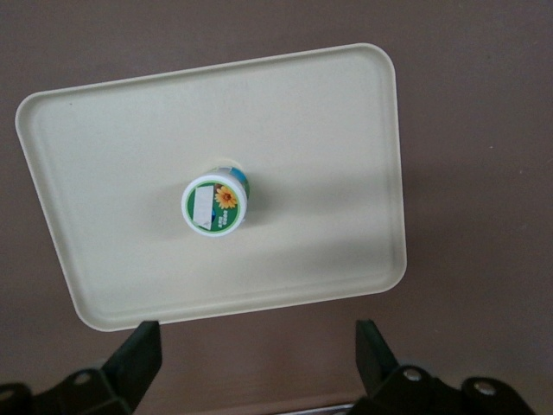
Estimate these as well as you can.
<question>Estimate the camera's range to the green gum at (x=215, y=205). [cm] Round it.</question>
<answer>~28 cm</answer>
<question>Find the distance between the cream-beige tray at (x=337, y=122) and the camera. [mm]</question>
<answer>~350 mm</answer>
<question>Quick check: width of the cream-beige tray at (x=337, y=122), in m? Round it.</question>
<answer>~0.27 m</answer>
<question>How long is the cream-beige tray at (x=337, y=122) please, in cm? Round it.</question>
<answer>~39 cm</answer>
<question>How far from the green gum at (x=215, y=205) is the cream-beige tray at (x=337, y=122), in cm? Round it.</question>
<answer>~16 cm</answer>
